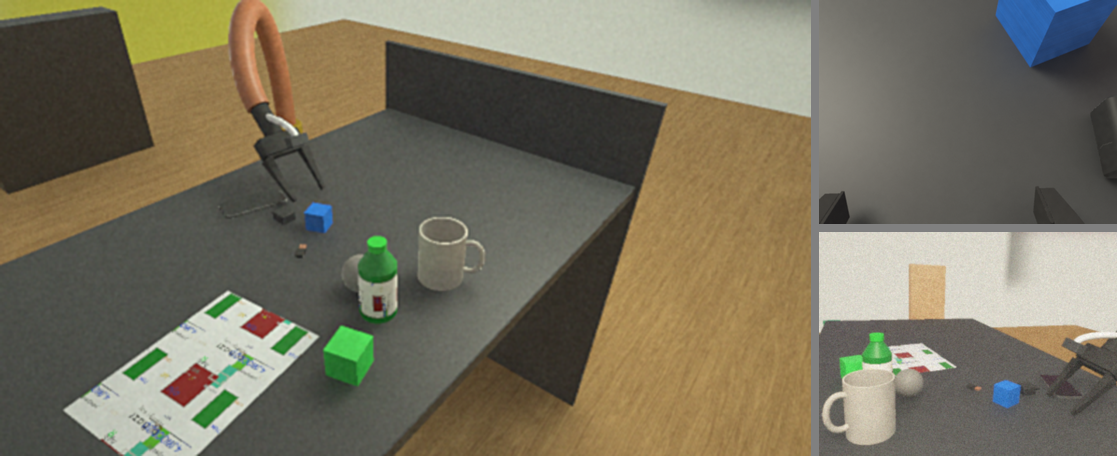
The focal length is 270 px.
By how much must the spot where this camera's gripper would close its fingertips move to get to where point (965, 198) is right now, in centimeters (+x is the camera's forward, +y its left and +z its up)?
(1.2, -1.0, -0.3)

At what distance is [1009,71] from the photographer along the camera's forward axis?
156mm

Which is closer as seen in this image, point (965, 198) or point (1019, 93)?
point (965, 198)

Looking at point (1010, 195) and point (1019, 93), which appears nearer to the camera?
point (1010, 195)

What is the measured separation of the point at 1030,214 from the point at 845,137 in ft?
0.316

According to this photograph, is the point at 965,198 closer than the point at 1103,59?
Yes

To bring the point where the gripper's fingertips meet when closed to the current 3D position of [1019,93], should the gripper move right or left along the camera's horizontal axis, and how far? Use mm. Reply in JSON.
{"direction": "right", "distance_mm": 40}

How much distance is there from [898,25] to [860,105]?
0.057 meters

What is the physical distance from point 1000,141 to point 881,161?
2.34 inches

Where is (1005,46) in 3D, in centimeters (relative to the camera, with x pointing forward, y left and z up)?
(16.3, -2.3, 3.9)

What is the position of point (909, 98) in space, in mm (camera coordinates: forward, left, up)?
(146, 31, 7)

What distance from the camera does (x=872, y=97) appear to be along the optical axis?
145 millimetres

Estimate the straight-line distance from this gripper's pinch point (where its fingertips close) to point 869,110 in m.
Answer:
0.062

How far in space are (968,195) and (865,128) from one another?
0.061m

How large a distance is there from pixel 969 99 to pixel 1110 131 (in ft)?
0.231

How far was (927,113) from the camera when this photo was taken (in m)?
0.143

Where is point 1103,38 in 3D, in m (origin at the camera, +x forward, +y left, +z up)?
(0.170, -0.085, 0.046)

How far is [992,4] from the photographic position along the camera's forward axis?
17.7 cm

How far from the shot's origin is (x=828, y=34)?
0.525 ft

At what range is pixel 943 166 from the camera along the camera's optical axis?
132mm

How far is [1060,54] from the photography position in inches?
6.34

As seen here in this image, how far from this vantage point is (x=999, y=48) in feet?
0.534

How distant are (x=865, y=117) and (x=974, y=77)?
0.062 metres

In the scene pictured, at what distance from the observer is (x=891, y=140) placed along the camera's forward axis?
0.135m
